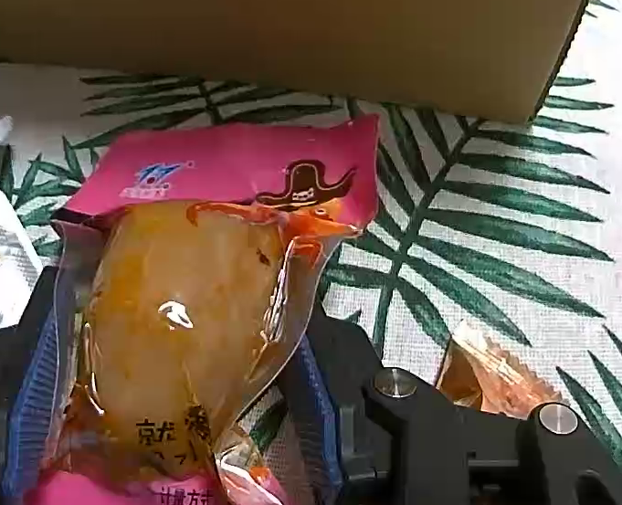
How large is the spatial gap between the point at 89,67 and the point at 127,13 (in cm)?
3.1

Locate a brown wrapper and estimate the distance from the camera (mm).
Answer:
(486, 373), 122 mm

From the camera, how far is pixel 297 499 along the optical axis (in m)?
0.11

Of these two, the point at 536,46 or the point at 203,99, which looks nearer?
the point at 536,46

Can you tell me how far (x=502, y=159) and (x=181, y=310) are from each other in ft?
0.36

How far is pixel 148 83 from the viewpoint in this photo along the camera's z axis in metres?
0.16

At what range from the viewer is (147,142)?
0.15m

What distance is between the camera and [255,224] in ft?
0.35

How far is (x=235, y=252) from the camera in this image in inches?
4.04

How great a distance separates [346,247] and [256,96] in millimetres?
56

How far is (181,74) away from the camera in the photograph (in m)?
0.16

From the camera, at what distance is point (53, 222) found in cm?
13.2

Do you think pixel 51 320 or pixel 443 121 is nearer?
pixel 51 320

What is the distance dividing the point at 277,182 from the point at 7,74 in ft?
0.34

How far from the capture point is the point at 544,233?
14.8 centimetres

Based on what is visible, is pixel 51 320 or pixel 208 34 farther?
pixel 208 34

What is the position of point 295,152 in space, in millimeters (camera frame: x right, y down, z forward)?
(-4, -25, 140)

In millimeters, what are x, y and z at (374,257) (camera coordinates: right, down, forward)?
(16, 1, 141)
